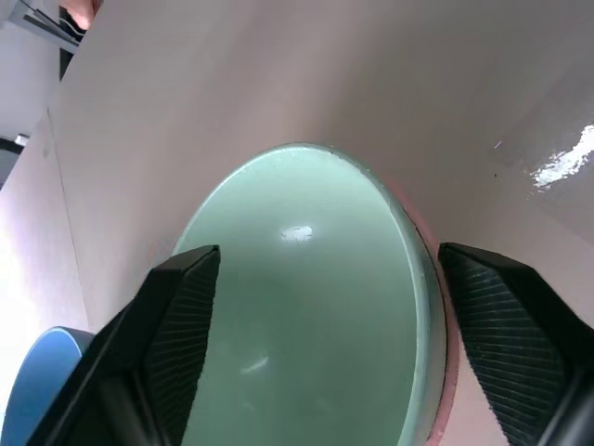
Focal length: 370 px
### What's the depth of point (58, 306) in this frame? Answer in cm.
Roughly 38.7 cm.

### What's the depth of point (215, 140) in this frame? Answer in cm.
Roughly 27.2 cm.

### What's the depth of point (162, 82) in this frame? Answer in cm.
Roughly 33.9 cm.

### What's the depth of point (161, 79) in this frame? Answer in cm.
Roughly 34.2 cm.

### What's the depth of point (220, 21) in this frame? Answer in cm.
Roughly 29.9 cm.

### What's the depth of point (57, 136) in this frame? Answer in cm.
Roughly 49.5 cm.

